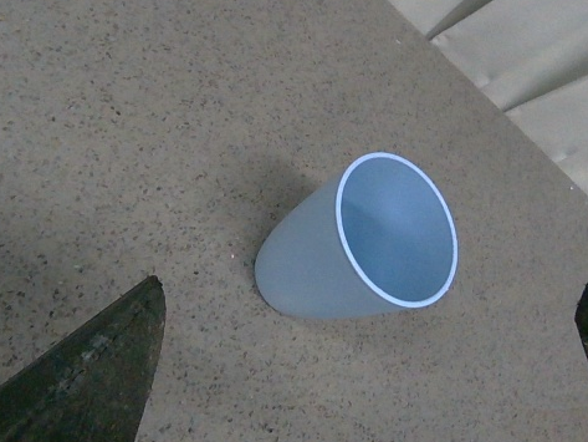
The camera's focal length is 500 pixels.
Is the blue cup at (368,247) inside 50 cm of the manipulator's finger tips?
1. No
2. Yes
2. Yes
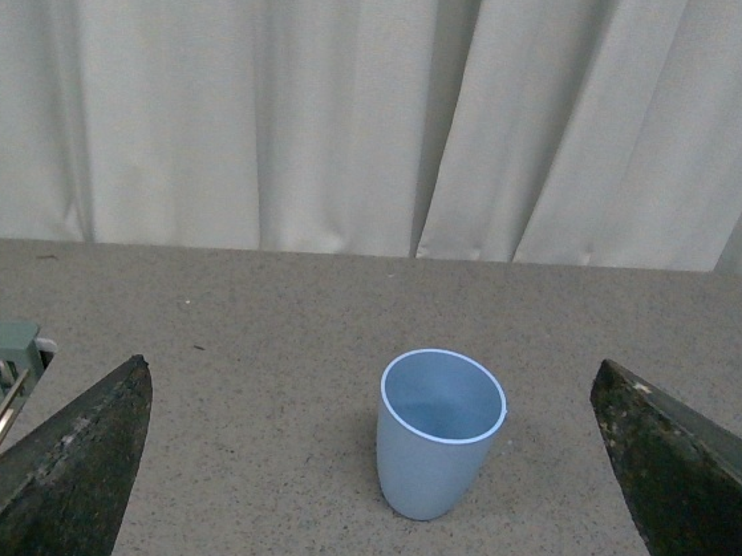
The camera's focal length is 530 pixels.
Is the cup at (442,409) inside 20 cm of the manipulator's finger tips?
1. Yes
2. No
2. No
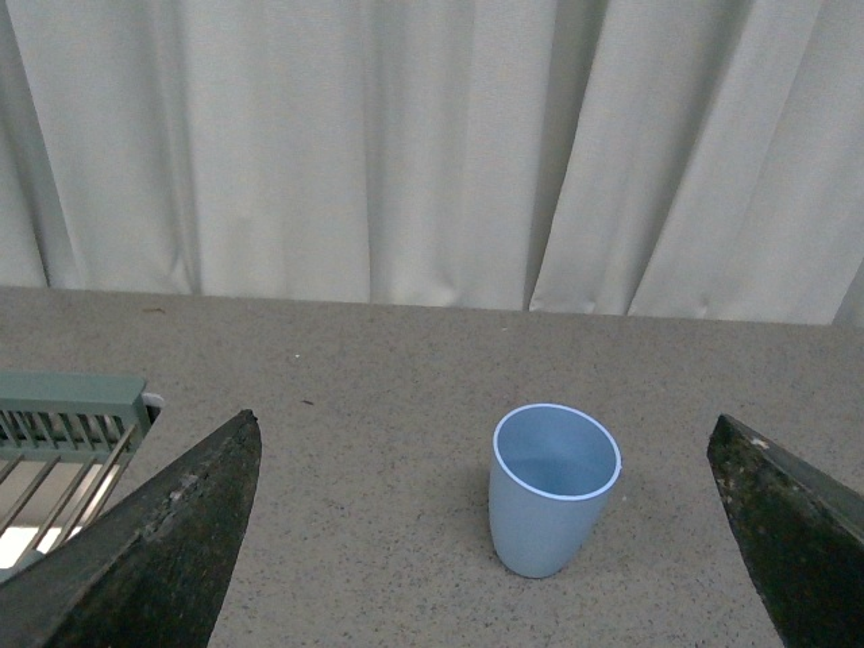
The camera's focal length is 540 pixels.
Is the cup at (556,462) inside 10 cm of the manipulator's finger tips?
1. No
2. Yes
1. No
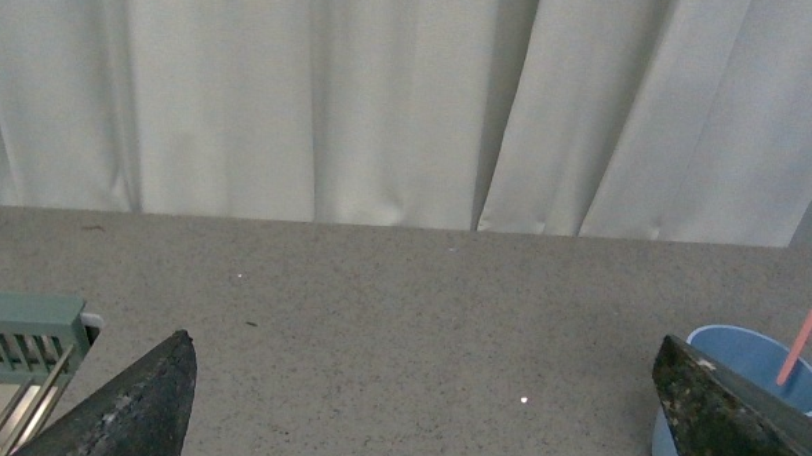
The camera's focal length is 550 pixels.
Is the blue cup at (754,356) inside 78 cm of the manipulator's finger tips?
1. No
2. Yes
2. Yes
